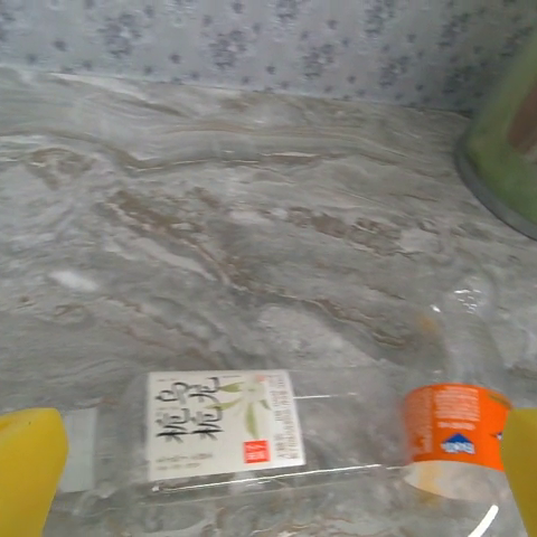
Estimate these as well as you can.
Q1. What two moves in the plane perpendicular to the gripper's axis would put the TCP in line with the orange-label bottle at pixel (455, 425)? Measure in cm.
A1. Go 10.3 cm right and 12.3 cm down.

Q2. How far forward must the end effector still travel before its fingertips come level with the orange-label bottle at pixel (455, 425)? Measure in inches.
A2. 4.9 in in the pointing direction.

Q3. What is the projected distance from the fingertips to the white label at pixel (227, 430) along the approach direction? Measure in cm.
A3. I'd say 10.3 cm.

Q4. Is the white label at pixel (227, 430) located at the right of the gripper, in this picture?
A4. no

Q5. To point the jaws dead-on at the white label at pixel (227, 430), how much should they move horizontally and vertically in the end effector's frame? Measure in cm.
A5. It's 2.8 cm left and 10.4 cm down.

